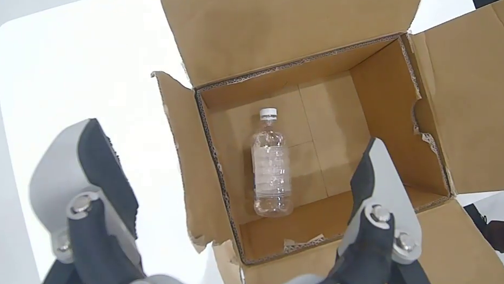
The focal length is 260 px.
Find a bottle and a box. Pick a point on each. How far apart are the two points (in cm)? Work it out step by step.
Bottle: at (271, 169), depth ~ 43.1 cm
Box: at (388, 100), depth ~ 42.2 cm
Gap in the image plane ~ 22.3 cm
Depth gap = 43.1 - 42.2 = 0.9 cm
Straight-line distance = sqrt(gap in the image plane**2 + depth gap**2) = sqrt(22.3**2 + 0.9**2) = 22.3 cm
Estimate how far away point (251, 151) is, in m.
0.45
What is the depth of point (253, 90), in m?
0.41
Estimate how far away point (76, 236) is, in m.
0.07
